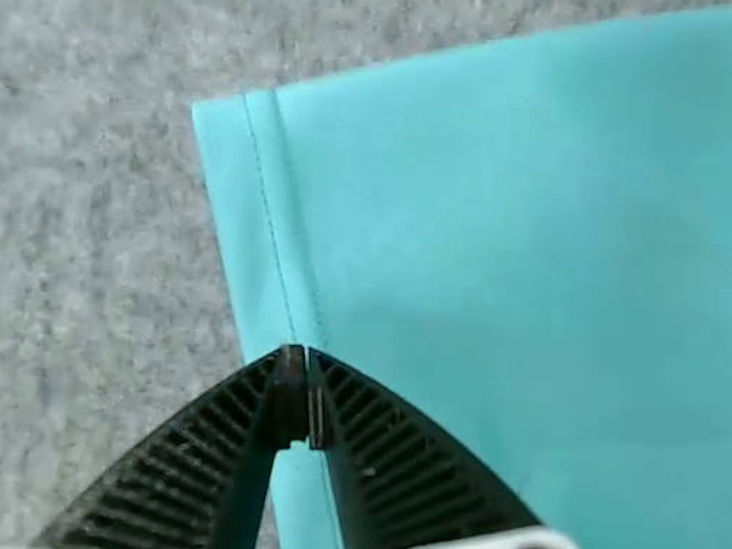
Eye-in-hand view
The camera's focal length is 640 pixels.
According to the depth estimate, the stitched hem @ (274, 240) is 15.3 centimeters from the camera.
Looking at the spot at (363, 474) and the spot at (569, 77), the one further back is the spot at (569, 77).
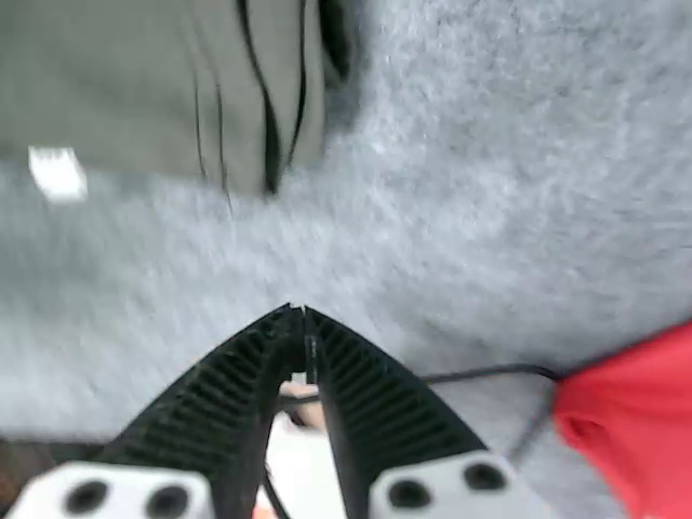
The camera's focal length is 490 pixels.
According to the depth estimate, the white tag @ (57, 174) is 18.0 centimeters from the camera.
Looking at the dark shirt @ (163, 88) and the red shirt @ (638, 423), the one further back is the red shirt.
